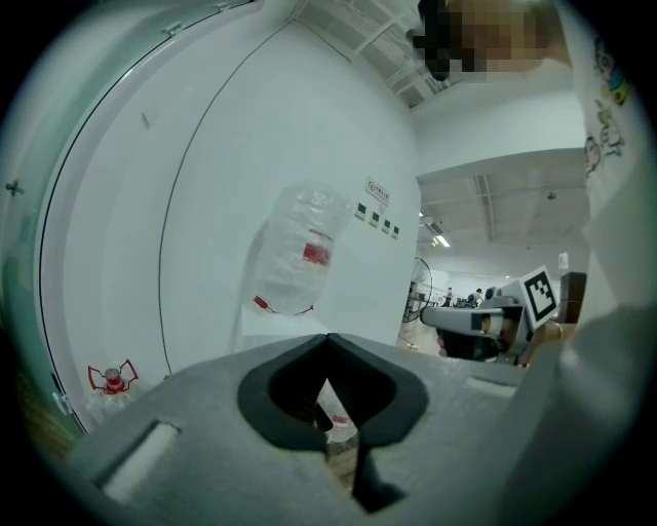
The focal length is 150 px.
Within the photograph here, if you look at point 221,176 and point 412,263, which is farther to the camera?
point 412,263

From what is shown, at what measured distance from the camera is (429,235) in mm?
4736

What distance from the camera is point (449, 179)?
1.222 metres

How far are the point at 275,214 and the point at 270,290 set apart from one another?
0.797ft

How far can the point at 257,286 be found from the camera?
0.482 m

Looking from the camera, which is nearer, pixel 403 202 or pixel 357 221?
pixel 357 221

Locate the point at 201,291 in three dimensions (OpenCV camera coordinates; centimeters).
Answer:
(-48.8, 12.1, 48.3)

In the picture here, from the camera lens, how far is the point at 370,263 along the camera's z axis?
100.8cm

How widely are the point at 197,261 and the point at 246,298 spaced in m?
0.242

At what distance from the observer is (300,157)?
0.681m

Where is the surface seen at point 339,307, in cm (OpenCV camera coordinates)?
(5.3, 28.2, 87.7)

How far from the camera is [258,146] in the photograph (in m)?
0.561

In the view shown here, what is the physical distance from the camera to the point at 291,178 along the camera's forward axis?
666 millimetres

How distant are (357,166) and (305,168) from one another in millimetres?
391

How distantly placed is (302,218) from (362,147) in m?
0.860

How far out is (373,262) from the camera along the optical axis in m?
1.026

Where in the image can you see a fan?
[423,287]

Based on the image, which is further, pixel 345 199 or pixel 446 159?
pixel 446 159
